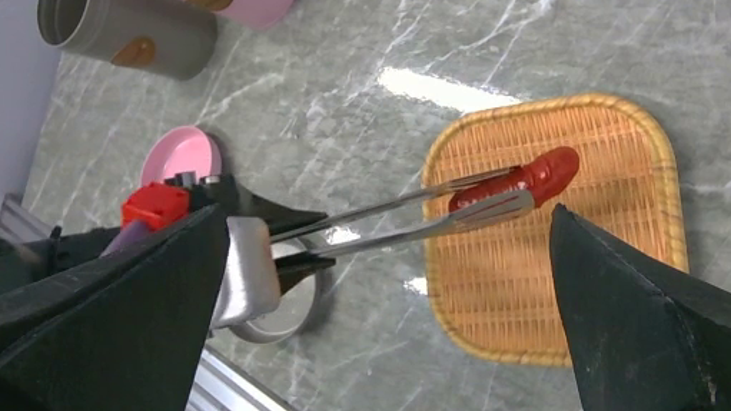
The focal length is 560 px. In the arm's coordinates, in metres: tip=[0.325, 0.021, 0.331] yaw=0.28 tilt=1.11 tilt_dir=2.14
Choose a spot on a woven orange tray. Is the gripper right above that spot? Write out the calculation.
Woven orange tray: at (488, 275)
Going straight down, the gripper lands at: (621, 231)
Error right in the picture ≈ -0.104 m
Error up in the picture ≈ -0.035 m
Picture right, in the arm's axes = (cos(yaw), sin(yaw)) = (cos(0.28), sin(0.28)) = (0.961, 0.276)
Picture up, in the arm's axes = (-sin(yaw), cos(yaw)) = (-0.276, 0.961)
Move = error right · picture right + error up · picture up = -0.104 · (0.961, 0.276) + (-0.035) · (-0.276, 0.961) = (-0.090, -0.062) m
New position = tip + move = (0.325, 0.021) + (-0.090, -0.062) = (0.235, -0.041) m
Length of the move = √((-0.090)² + (-0.062)²) = 0.109 m
Lined up (within 0.02 m)? 0.109 ≥ 0.02, so no
